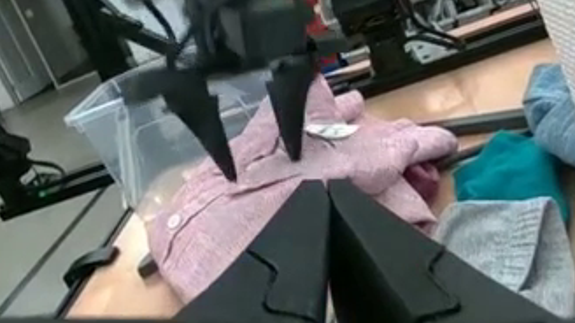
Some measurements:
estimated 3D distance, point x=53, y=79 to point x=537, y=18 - 5.14 meters
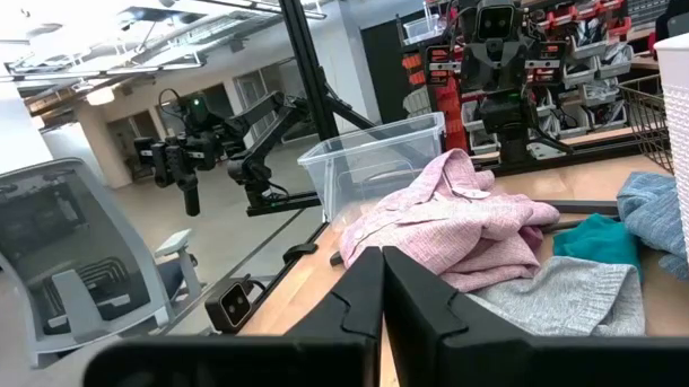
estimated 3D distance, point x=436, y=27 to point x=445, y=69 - 3.07 meters
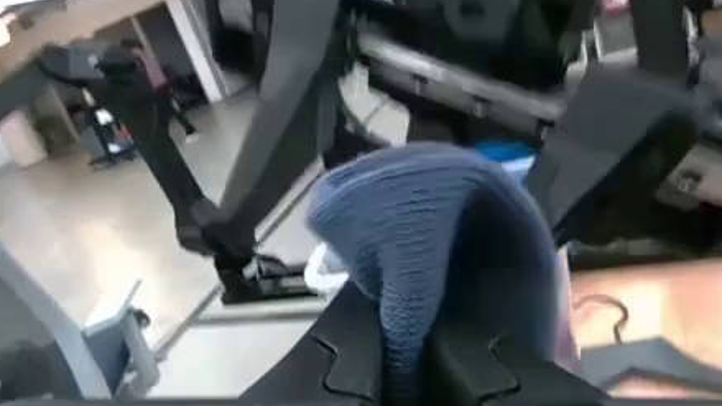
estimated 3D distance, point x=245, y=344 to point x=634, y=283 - 2.35 meters
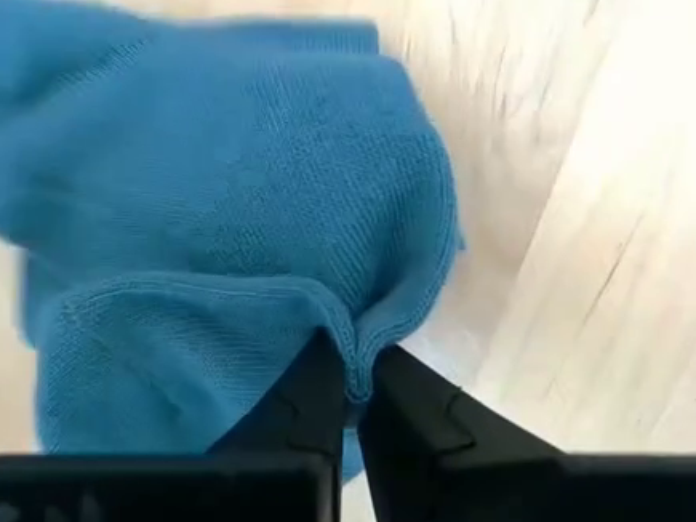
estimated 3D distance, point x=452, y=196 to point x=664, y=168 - 0.06 meters
